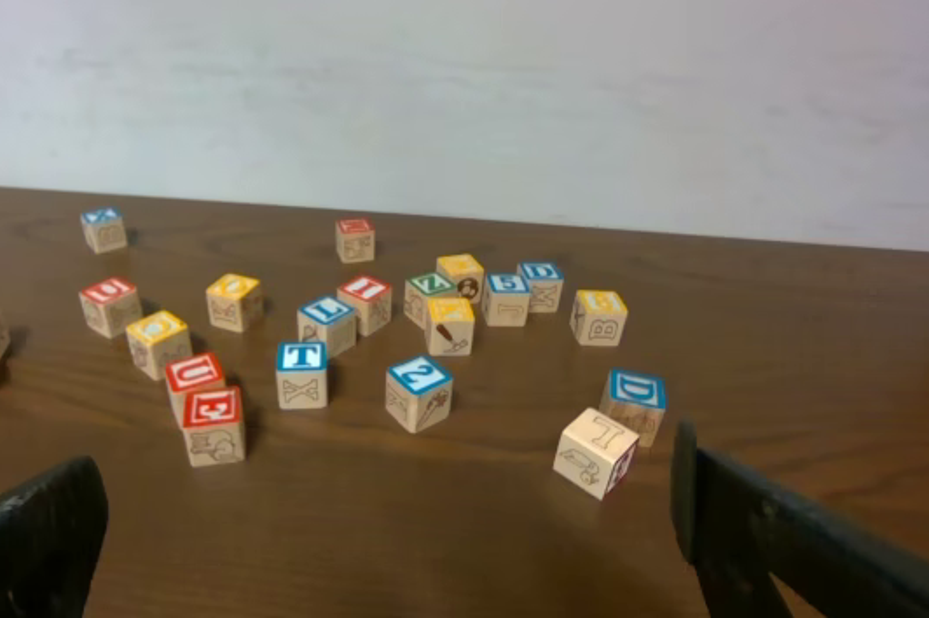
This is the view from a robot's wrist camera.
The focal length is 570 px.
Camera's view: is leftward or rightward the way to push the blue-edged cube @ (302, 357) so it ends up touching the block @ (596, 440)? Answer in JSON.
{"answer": "rightward"}

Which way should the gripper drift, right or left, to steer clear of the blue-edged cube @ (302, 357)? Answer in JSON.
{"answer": "right"}

